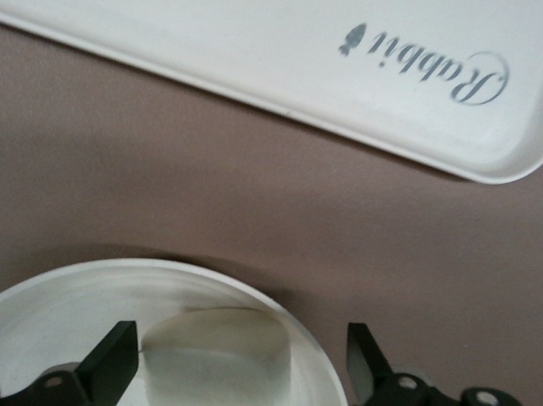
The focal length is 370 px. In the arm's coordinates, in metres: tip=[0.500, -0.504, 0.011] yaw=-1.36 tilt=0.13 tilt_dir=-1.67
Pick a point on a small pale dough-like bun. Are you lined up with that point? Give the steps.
Small pale dough-like bun: at (212, 368)
Going straight down, the gripper lands at: (242, 344)
Offset right in the picture ≈ -0.013 m
Offset up in the picture ≈ 0.001 m
Picture right, in the arm's axes = (cos(yaw), sin(yaw)) = (cos(-1.36), sin(-1.36)) = (0.209, -0.978)
Picture up, in the arm's axes = (-sin(yaw), cos(yaw)) = (0.978, 0.209)
Move = offset right × picture right + offset up × picture up = -0.013 × (0.209, -0.978) + 0.001 × (0.978, 0.209) = (-0.002, 0.013) m
Goal = tip + move = (0.500, -0.504) + (-0.002, 0.013) = (0.498, -0.491) m
Length of the move = √((-0.002)² + 0.013²) = 0.013 m
Lined up (within 0.02 m)? 0.013 < 0.02, so yes
